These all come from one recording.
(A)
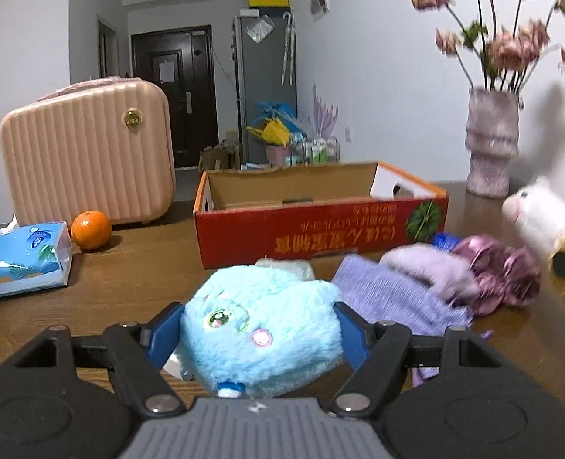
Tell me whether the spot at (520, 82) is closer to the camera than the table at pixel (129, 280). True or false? False
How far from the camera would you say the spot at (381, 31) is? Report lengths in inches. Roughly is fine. 52 inches
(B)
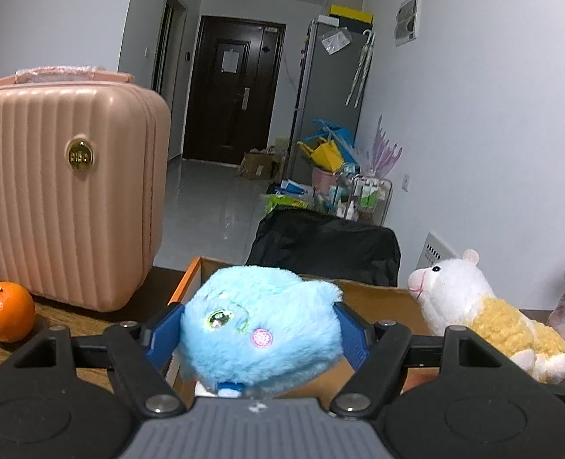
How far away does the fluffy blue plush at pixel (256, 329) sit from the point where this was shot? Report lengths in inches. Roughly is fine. 5 inches
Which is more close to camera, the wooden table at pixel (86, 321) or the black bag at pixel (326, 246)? The wooden table
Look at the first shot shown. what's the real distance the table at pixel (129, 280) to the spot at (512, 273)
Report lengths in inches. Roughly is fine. 16 inches
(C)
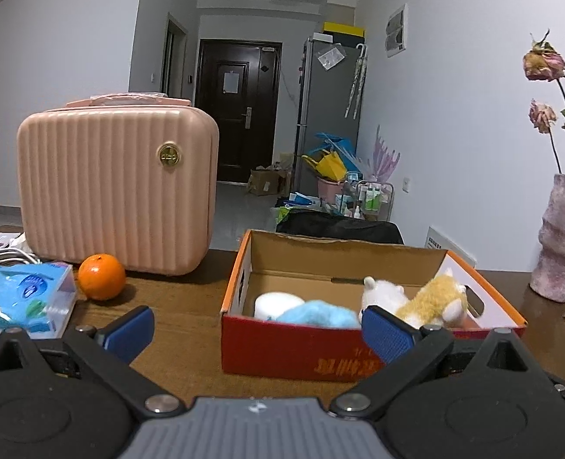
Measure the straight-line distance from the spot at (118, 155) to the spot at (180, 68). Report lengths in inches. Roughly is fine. 149 inches
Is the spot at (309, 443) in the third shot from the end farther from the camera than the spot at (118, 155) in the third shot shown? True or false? False
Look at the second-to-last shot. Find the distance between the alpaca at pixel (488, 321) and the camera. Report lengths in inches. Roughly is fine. 6 inches
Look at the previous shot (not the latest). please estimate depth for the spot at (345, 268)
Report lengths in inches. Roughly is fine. 43 inches
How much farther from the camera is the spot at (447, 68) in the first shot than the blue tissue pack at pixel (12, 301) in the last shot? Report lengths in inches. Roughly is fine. 28 inches
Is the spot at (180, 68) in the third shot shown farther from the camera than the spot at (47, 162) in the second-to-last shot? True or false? True
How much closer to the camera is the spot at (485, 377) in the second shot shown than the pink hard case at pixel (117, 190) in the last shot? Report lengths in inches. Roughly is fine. 13 inches
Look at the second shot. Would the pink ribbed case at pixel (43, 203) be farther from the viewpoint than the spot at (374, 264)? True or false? False
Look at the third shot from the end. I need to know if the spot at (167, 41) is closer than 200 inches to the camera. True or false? True
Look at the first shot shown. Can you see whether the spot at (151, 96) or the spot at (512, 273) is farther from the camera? The spot at (151, 96)
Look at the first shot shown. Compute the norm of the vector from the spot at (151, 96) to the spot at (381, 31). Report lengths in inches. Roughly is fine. 53 inches
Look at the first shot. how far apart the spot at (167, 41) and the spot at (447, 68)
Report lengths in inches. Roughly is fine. 166 inches
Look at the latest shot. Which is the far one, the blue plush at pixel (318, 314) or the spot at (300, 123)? The spot at (300, 123)
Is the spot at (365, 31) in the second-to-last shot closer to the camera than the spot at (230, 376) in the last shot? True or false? False
